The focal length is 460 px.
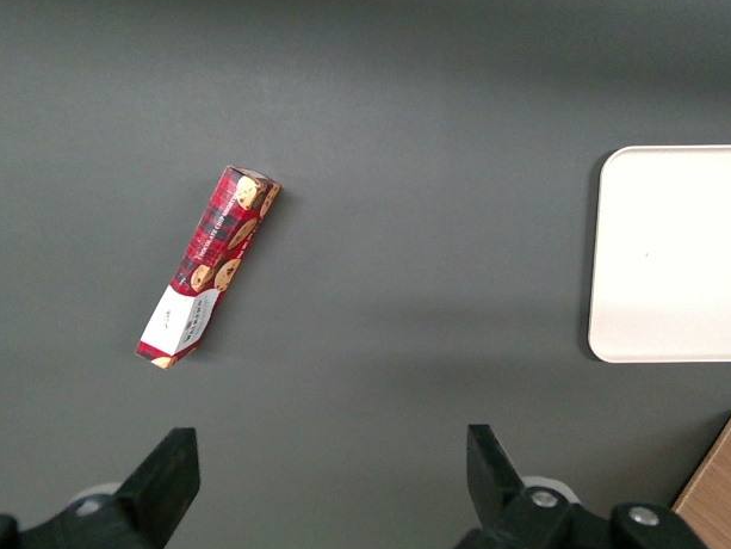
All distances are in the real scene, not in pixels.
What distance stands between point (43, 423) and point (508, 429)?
0.590m

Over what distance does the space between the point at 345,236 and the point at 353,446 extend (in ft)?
0.884

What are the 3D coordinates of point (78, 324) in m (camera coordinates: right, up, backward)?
(-0.346, -0.060, -0.551)

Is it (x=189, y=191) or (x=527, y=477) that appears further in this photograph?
(x=527, y=477)

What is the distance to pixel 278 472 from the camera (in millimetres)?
596

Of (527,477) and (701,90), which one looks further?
(527,477)

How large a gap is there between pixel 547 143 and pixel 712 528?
1.631 feet

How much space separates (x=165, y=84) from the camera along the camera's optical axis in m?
0.509

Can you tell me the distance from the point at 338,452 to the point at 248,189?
0.351 m

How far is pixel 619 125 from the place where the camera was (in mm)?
531

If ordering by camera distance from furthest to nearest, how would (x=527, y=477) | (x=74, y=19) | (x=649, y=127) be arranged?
(x=527, y=477) → (x=649, y=127) → (x=74, y=19)

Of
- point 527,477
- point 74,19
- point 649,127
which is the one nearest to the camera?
point 74,19

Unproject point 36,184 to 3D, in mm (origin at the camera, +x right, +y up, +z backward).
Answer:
(-375, 102, -522)

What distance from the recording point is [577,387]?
0.582m

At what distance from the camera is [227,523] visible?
612 mm

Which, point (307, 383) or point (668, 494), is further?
point (668, 494)

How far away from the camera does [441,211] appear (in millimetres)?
541

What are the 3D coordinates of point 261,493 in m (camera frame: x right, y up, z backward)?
(-0.137, -0.288, -0.602)

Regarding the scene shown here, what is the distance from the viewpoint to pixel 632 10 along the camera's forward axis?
50.9cm

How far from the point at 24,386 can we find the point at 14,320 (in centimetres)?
8.4

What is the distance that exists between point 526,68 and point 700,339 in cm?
39.7

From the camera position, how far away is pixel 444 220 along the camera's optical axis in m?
0.543

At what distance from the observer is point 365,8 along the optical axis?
0.501m
